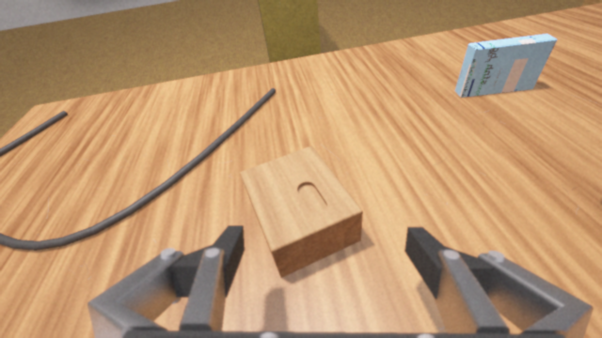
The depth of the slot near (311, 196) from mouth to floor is 0.3 cm.
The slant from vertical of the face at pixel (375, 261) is 90°.
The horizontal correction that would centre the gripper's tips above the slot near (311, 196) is 3.4 cm.
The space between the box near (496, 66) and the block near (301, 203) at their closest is 16.0 cm.
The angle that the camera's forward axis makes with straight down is 47°.
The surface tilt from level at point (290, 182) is 0°.
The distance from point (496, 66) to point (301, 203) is 21.3 cm.
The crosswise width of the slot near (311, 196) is 1.1 cm.
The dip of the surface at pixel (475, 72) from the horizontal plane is 90°.
